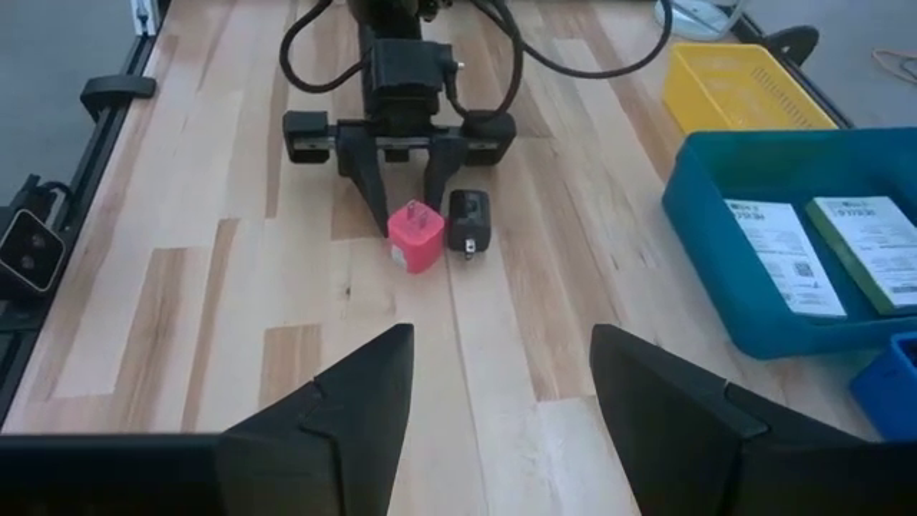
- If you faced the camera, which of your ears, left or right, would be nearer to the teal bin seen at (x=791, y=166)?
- Left.
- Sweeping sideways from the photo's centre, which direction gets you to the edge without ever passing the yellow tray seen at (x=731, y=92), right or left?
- Left.
